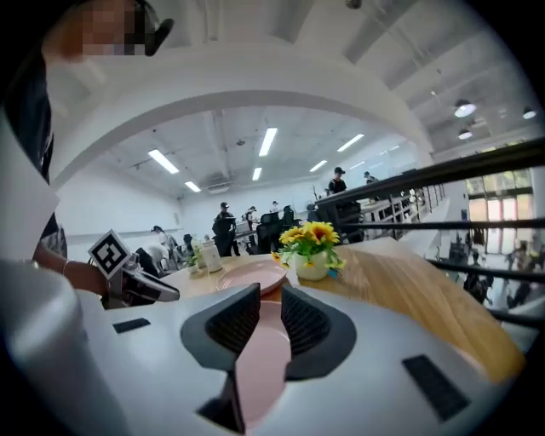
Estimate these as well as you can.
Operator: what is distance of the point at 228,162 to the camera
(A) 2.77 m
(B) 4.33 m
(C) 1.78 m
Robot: (B) 4.33 m
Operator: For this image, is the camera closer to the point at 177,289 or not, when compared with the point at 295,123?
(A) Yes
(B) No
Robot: (A) Yes
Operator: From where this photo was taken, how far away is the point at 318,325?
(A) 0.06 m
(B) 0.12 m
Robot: (A) 0.06 m
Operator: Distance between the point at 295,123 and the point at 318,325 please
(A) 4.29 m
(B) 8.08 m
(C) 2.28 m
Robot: (A) 4.29 m
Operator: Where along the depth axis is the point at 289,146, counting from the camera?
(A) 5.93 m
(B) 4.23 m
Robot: (B) 4.23 m
